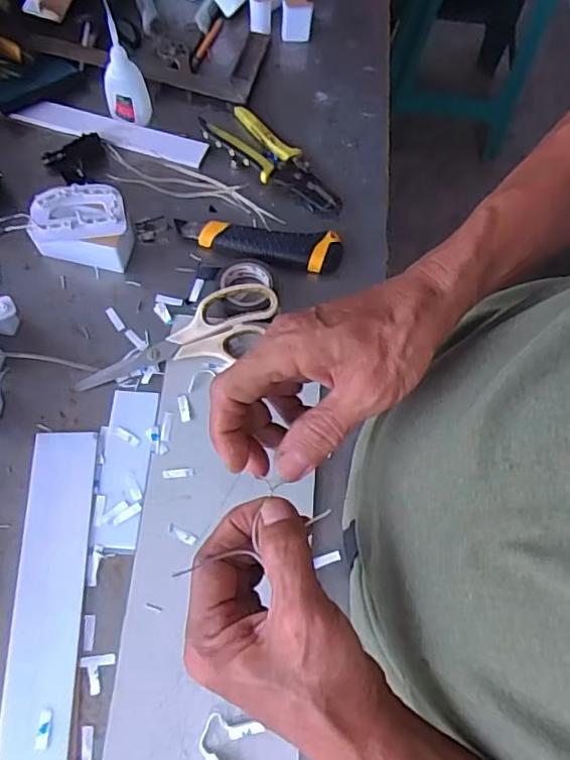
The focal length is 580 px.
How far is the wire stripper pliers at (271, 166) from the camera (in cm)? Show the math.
Opposite edges: (201, 118), (325, 214)
Actual size across the view ≈ 16.2 cm
Size in the image = √((325 - 201)² + (214 - 118)²) = 157 px
Distance = focal length · actual size / size in the image = 580 · 16.2 / 157 = 59.8 cm
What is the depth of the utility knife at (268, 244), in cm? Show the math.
Opposite edges: (180, 235), (343, 250)
Actual size across the view ≈ 15.9 cm
Size in the image = √((343 - 180)² + (250 - 235)²) = 164 px
Distance = focal length · actual size / size in the image = 580 · 15.9 / 164 = 56.2 cm
